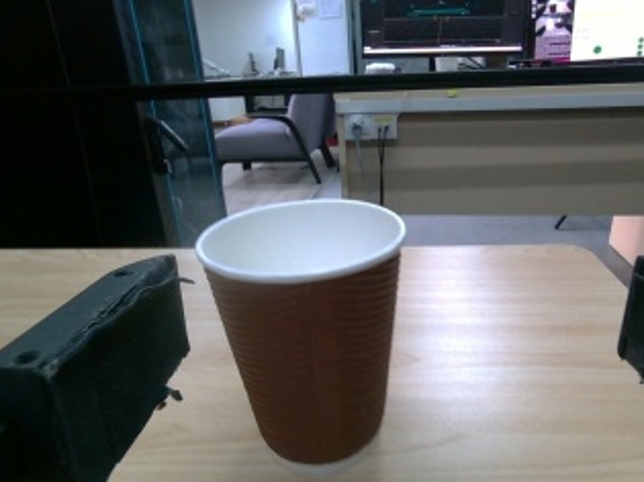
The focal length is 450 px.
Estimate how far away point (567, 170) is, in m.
1.406
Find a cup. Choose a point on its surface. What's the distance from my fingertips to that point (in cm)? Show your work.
Where the fingertips would meet: pixel (399, 278), depth ~ 11.2 cm
Cup: pixel (303, 325), depth ~ 16.1 cm
Forward = object depth - fingertip depth = 16.1 - 11.2 = 4.9 cm
Right of the fingertips ~ -3.1 cm
Down from the fingertips ~ 2.1 cm
Total distance = sqrt(forward**2 + right**2 + down**2) = sqrt(4.9**2 + (-3.1)**2 + 2.1**2) = 6.2 cm
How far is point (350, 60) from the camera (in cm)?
470.0
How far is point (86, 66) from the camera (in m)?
1.272
